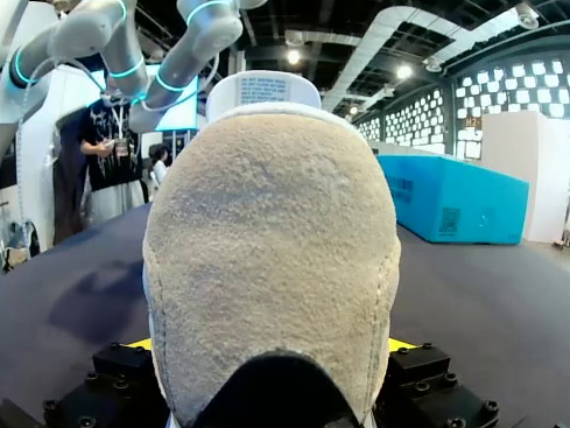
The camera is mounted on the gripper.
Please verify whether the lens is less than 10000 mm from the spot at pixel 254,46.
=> yep
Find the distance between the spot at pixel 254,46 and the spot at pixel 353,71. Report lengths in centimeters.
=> 291.4 cm
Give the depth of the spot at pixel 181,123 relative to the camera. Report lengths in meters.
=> 1.952 m
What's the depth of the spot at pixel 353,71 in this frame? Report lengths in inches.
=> 244.9 in
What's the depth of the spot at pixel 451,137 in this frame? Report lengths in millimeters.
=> 5902 mm
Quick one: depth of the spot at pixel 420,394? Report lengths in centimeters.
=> 5.0 cm
